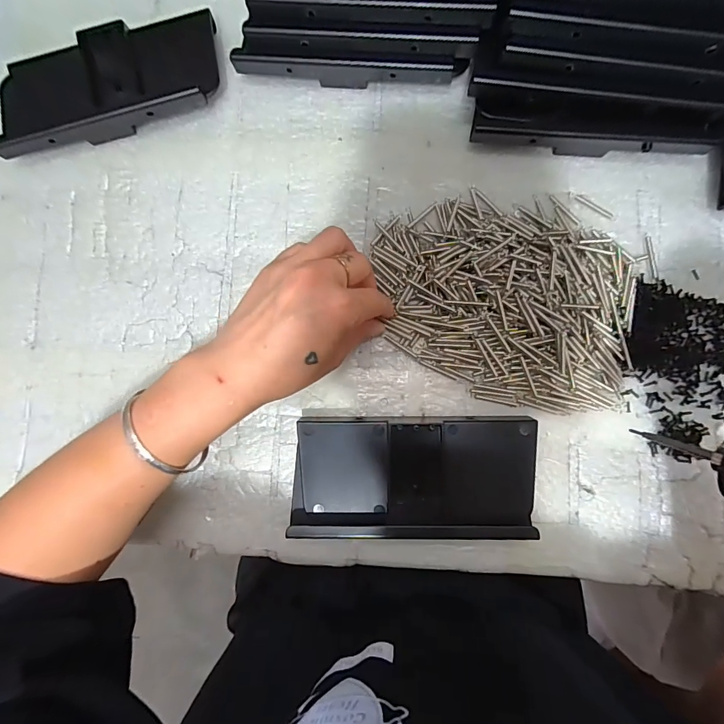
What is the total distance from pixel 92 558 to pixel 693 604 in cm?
95.3

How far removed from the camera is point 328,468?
10.82 inches

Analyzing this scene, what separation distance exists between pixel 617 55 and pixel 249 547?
1.352 feet

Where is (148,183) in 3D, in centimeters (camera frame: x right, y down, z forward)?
(-17.4, -14.3, 32.5)

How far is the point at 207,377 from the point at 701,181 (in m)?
0.379

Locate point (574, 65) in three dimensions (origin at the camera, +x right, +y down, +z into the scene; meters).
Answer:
(0.137, -0.191, 0.268)

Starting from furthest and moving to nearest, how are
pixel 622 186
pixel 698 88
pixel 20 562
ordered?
pixel 622 186
pixel 698 88
pixel 20 562

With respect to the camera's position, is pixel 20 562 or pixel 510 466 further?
pixel 510 466

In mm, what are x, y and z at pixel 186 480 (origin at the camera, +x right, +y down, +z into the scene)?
(-133, 91, 291)

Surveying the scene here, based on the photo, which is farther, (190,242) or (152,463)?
(190,242)

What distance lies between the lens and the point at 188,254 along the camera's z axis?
1.037 feet

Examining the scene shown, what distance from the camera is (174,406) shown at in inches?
8.31

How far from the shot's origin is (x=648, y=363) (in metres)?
0.288

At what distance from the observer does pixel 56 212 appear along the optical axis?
327 millimetres

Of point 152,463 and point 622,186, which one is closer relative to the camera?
point 152,463

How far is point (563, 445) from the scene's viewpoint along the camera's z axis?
286mm

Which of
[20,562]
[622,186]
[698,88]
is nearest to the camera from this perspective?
[20,562]

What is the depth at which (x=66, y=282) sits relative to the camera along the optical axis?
31.4 cm

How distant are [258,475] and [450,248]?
0.219 meters

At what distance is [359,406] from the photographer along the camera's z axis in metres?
0.295

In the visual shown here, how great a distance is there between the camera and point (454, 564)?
10.97 inches

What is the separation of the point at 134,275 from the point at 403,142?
23.9 centimetres

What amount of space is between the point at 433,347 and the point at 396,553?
154mm
